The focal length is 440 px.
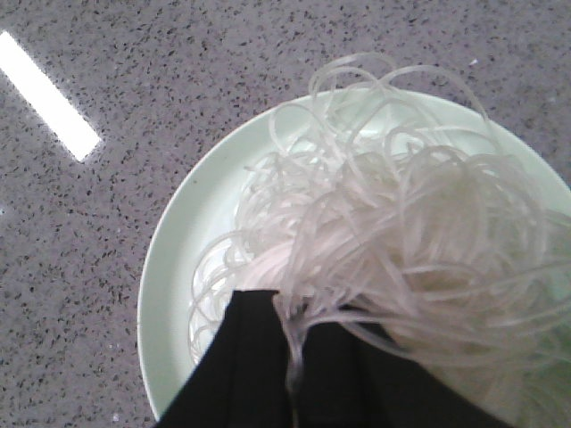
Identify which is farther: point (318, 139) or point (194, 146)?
point (194, 146)

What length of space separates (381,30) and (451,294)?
15.8 cm

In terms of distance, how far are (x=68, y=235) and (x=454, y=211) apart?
190 millimetres

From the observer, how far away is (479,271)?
12.3 centimetres

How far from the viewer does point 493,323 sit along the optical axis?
0.394 feet

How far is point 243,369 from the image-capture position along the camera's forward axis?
7.7 cm

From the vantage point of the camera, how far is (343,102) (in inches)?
7.69

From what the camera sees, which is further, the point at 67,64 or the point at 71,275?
the point at 67,64

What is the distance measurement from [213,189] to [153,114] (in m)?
0.064

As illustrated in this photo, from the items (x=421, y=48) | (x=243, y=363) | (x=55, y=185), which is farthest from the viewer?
(x=55, y=185)

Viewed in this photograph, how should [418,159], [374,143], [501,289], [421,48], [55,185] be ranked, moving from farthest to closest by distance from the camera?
1. [55,185]
2. [421,48]
3. [374,143]
4. [418,159]
5. [501,289]

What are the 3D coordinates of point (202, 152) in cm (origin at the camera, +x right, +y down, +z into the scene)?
(-4.2, -2.6, 22.6)

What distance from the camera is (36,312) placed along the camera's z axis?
222 mm

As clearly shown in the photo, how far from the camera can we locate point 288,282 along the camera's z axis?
0.358 feet

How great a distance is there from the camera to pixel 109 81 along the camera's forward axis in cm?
24.8

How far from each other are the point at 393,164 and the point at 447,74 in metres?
0.084

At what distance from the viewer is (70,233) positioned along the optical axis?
0.229m

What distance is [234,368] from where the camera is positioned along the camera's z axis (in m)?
0.077

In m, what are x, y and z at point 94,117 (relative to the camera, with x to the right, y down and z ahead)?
(-0.104, -0.048, 0.244)

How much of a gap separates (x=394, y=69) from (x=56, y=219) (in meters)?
0.190

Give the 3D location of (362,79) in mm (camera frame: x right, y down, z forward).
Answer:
(39, -61, 217)

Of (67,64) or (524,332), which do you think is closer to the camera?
(524,332)

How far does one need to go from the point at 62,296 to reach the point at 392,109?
0.182 metres
